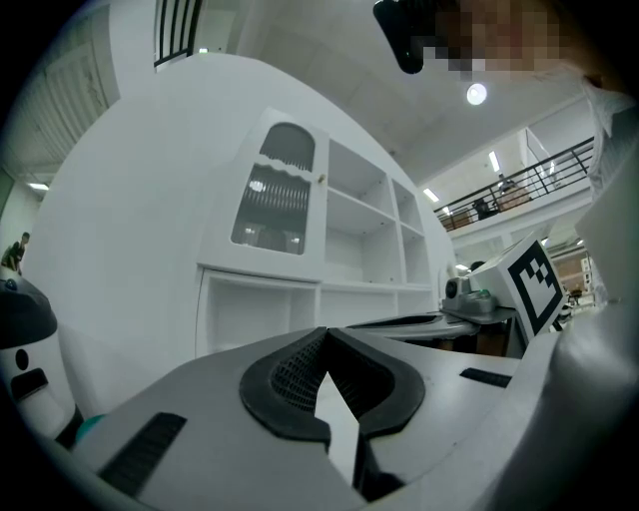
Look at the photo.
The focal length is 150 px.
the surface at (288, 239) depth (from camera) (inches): 14.5
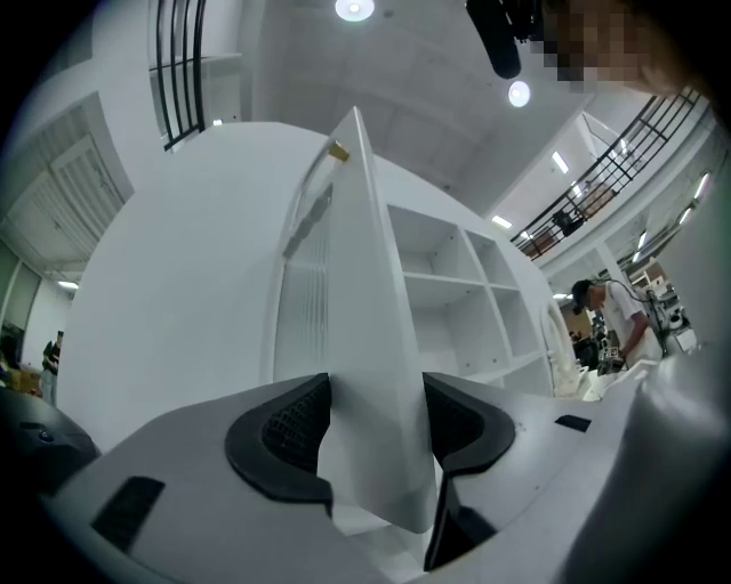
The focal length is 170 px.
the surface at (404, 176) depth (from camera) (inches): 53.4
